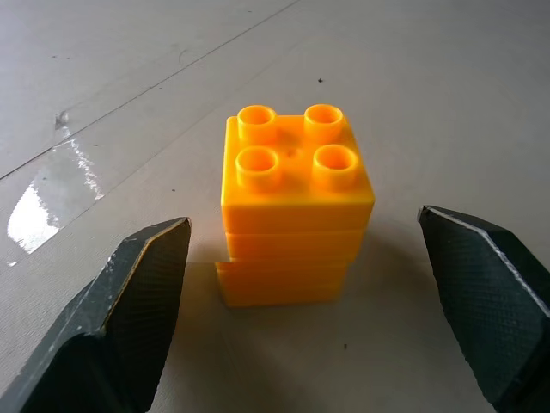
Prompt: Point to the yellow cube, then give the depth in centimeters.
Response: (296, 212), 7.2 centimetres

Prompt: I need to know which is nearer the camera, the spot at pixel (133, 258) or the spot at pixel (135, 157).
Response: The spot at pixel (133, 258)

